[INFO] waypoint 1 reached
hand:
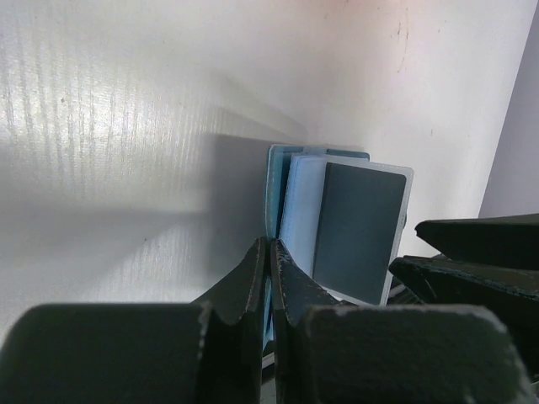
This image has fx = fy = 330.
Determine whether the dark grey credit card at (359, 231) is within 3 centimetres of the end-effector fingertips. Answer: No
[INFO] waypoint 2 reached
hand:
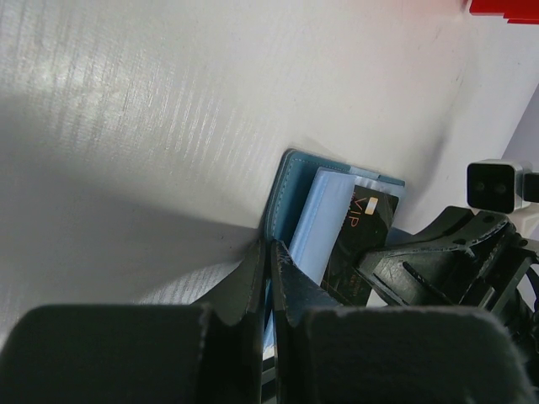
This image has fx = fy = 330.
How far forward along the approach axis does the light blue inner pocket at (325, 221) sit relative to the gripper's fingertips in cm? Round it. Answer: Looking down the gripper's axis, the fingertips are behind the light blue inner pocket at (325, 221) by 2 centimetres.
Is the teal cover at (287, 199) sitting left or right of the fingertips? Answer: To reach the teal cover at (287, 199), the hand has to go right.
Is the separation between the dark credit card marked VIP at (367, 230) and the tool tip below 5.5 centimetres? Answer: No
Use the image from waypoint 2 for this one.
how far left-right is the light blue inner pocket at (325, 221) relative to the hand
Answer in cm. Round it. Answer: To line the gripper up with the light blue inner pocket at (325, 221), it needs to move 3 centimetres to the right.
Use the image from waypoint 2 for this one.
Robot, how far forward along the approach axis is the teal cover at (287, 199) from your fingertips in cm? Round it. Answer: Counting only the direction the gripper points, the teal cover at (287, 199) is ahead of the jaw tips by 2 centimetres.
